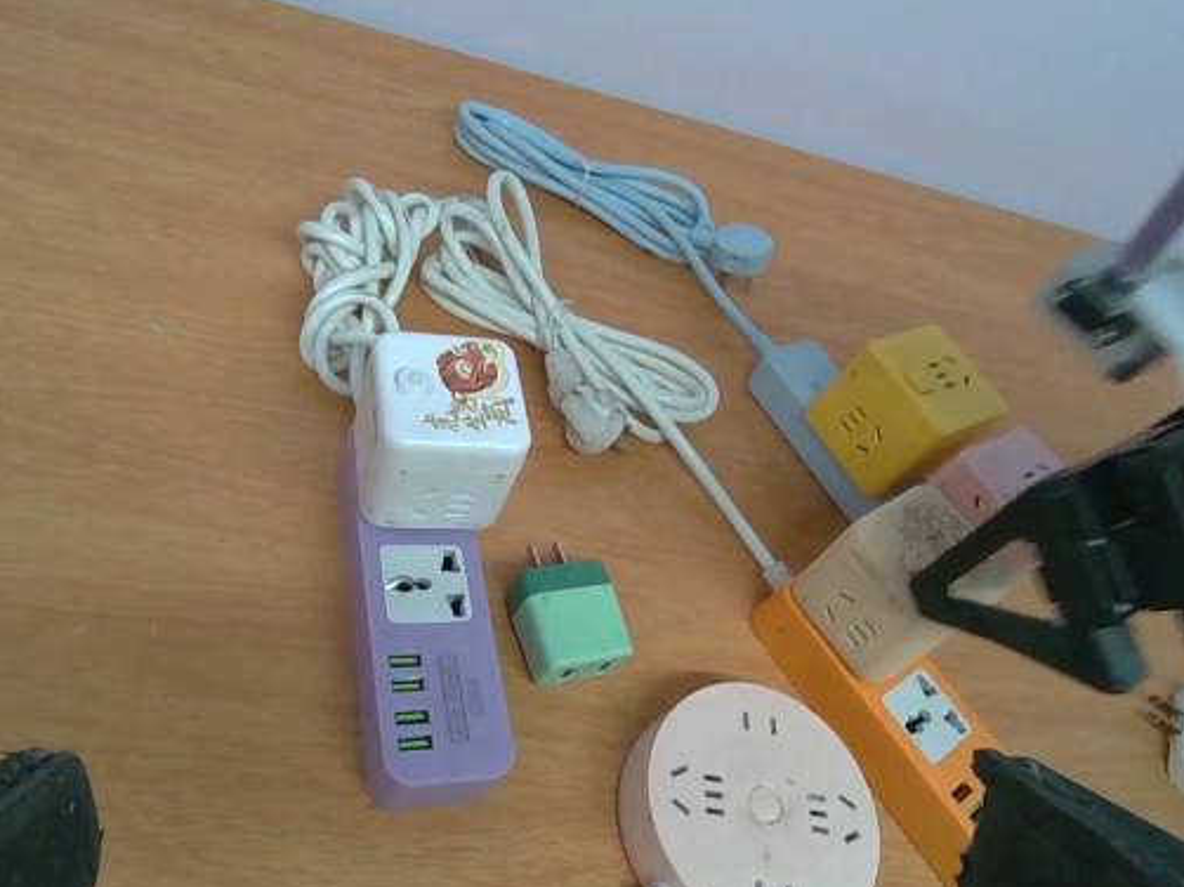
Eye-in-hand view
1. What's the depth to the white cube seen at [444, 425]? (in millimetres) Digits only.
332
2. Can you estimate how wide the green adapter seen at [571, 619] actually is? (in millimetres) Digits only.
45
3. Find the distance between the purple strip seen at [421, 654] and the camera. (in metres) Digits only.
0.345
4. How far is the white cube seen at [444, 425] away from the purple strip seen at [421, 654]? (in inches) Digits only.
3.4
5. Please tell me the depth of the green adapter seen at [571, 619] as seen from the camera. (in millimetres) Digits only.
380
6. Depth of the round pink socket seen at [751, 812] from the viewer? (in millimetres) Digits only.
352
